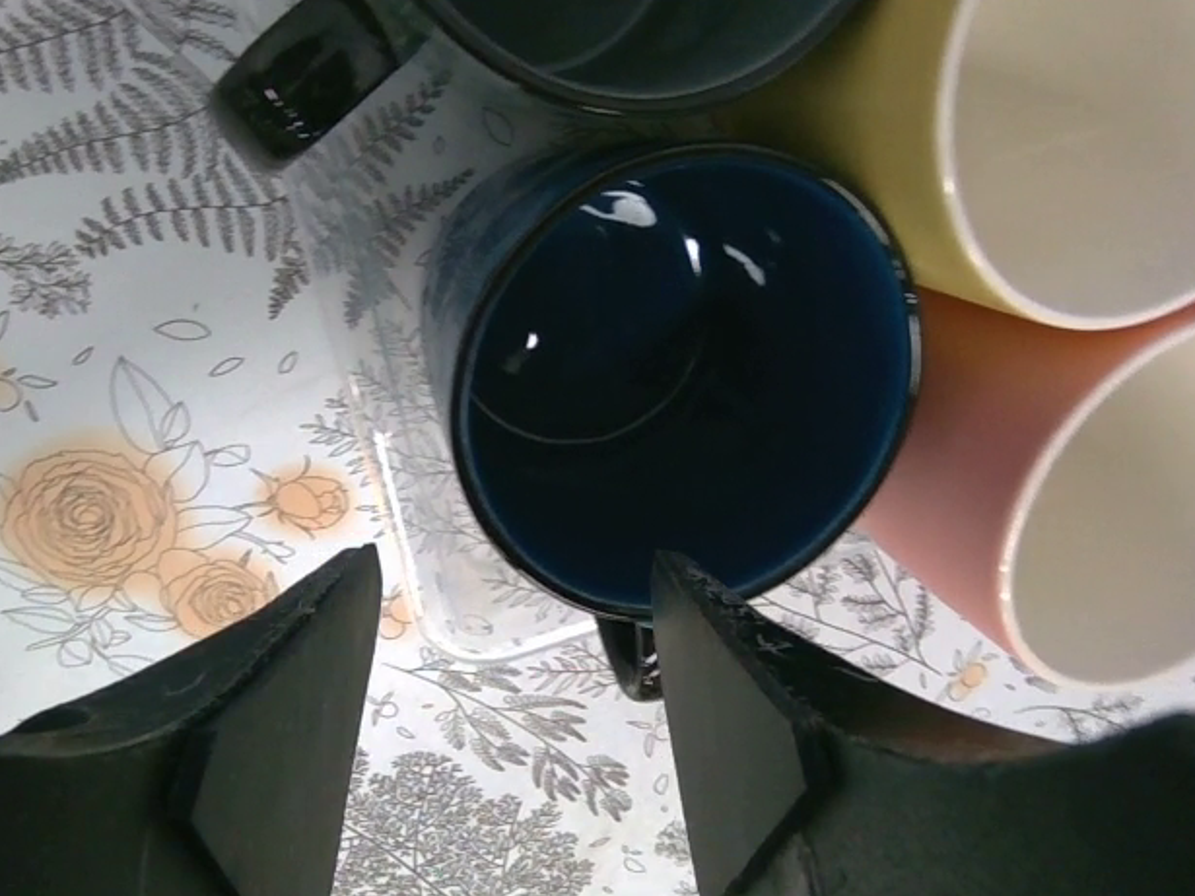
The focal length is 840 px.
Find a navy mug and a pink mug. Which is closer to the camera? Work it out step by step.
Navy mug: at (673, 331), depth: about 22.4 cm
Pink mug: at (1100, 506), depth: about 20.0 cm
Compare the depths: 20.0 < 22.4
Closer to the camera: pink mug
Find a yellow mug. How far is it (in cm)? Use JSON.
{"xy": [1085, 133], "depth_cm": 15.9}
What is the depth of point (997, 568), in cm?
15.4
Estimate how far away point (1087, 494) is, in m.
0.20
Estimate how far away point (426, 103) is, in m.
0.20
